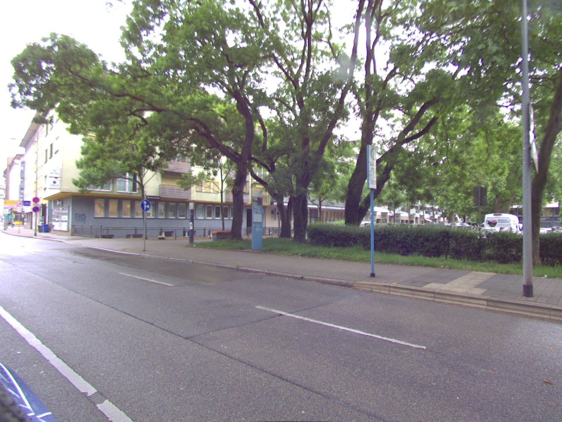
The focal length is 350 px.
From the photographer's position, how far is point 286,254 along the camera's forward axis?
49.0ft

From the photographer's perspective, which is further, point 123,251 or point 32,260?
point 123,251

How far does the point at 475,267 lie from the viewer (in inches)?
399

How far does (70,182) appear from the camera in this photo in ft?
104

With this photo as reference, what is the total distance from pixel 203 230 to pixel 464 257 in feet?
114

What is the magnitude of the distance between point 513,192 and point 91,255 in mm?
54351

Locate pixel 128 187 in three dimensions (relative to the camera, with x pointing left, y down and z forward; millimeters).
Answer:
(15314, -2267, 35799)

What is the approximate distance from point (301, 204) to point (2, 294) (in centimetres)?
1469

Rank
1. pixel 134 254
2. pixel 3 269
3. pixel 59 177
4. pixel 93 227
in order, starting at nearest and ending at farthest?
pixel 3 269, pixel 134 254, pixel 59 177, pixel 93 227

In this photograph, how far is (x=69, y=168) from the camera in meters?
31.7

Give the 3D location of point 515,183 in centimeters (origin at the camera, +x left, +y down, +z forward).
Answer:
(-3369, -389, 4914)

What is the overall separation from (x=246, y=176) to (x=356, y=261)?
1022 cm

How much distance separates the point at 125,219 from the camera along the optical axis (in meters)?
36.4

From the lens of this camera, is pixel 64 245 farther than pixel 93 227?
No

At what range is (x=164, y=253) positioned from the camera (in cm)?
1697

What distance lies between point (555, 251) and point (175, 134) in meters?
19.8

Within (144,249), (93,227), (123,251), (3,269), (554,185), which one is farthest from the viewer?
(554,185)

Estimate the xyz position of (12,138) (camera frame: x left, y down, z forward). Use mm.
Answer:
(24203, -6336, 32501)

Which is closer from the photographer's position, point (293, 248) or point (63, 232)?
point (293, 248)

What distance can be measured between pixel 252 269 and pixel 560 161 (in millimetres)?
54537

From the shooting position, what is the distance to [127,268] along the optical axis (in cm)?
1171

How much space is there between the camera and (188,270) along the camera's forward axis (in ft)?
37.9

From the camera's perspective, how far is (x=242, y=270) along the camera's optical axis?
11.5m
